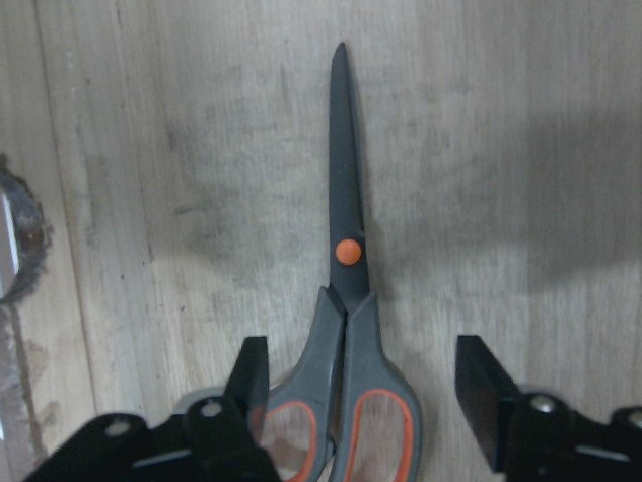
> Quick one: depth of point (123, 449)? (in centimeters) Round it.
Depth: 9 centimeters.
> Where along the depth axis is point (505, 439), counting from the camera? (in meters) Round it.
Roughly 0.11 meters.
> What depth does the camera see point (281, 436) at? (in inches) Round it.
Approximately 8 inches.
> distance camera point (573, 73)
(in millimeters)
About 185 millimeters from the camera.
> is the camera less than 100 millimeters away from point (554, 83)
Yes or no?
no
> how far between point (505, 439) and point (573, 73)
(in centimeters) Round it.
The distance is about 15 centimeters.
